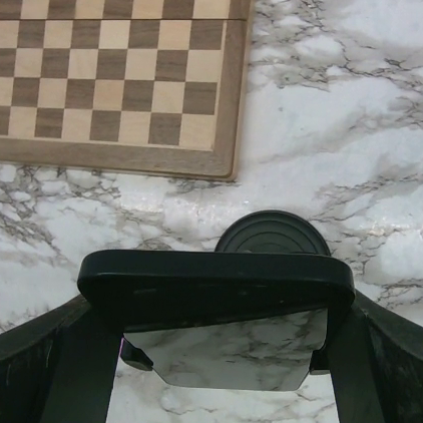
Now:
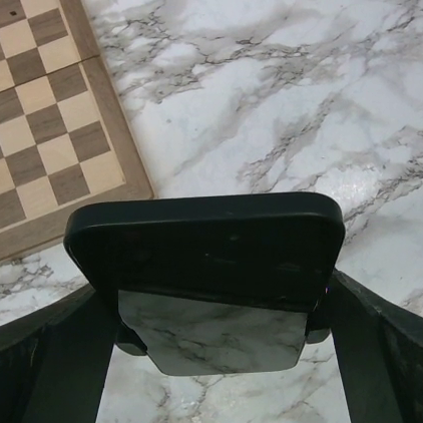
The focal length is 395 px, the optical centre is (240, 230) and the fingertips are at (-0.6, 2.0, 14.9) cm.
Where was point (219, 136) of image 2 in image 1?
[319, 145]
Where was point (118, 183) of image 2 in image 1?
[206, 148]
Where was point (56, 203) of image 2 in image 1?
[147, 141]
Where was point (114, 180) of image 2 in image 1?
[204, 144]
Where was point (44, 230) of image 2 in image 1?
[127, 158]
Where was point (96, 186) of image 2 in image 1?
[186, 142]
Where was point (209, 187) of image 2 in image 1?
[287, 189]
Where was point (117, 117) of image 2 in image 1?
[234, 87]
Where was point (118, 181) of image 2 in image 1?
[207, 146]
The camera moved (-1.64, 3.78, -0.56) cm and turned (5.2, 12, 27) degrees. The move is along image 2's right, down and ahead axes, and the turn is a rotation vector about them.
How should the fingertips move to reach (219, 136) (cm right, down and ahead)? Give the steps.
In image 1: (319, 145)
Lens distortion: small
Without the rotation = (319, 145) rotated by (-5.2, -12, -27) degrees = (200, 175)
Shift in y = 175 - 136 = 39 px
Pixels from centre = 175 - 230 = -55 px
Depth = (focal length * move down - pixels from centre * move ahead) / shift = (395 * 3.78 - (-55) * (-0.56)) / 39 = (1493.1 - 30.8) / 39 = 1462.3 / 39 = 37.5 cm
Right of the camera = (x - centre x) * depth / focal length = (219 - 240) * 37.5 / 395 = -2.0 cm
Down from the camera = (y - centre y) * depth / focal length = (136 - 230) * 37.5 / 395 = -8.9 cm
Offset = (right, down, depth) - fingertips = (-2.0, -8.9, 37.5) - (-0.6, 2.0, 14.9) = (-1.4, -10.9, 22.6) cm
Between the fingers? no
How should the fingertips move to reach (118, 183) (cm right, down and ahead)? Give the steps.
In image 1: (206, 148)
Lens distortion: small
Without the rotation = (206, 148) rotated by (-5.2, -12, -27) degrees = (97, 225)
Shift in y = 225 - 183 = 42 px
Pixels from centre = 225 - 230 = -5 px
Depth = (focal length * move down - pixels from centre * move ahead) / shift = (395 * 3.78 - (-5) * (-0.56)) / 42 = (1493.1 - 2.8) / 42 = 1490.3 / 42 = 35.5 cm
Right of the camera = (x - centre x) * depth / focal length = (118 - 240) * 35.5 / 395 = -11.0 cm
Down from the camera = (y - centre y) * depth / focal length = (183 - 230) * 35.5 / 395 = -4.2 cm
Offset = (right, down, depth) - fingertips = (-11.0, -4.2, 35.5) - (-0.6, 2.0, 14.9) = (-10.4, -6.2, 20.6) cm
Between the fingers? no
